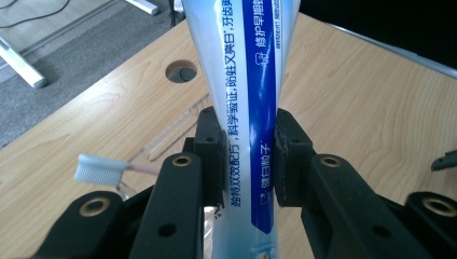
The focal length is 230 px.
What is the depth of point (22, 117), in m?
1.034
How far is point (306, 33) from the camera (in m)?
0.409
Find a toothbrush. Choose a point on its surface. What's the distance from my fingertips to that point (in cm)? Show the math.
Where the fingertips would meet: pixel (249, 133), depth ≈ 11.2 cm
Toothbrush: pixel (99, 169), depth ≈ 14.0 cm
Ahead = object depth - fingertip depth = 14.0 - 11.2 = 2.8 cm
Right of the fingertips ≈ -8.7 cm
Down from the fingertips ≈ 2.2 cm
Straight-line distance = √(ahead² + right² + down²) = √(2.8² + (-8.7)² + 2.2²) = 9.4 cm
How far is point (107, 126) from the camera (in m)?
0.308
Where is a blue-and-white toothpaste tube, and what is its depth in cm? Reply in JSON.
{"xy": [241, 29], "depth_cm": 8.2}
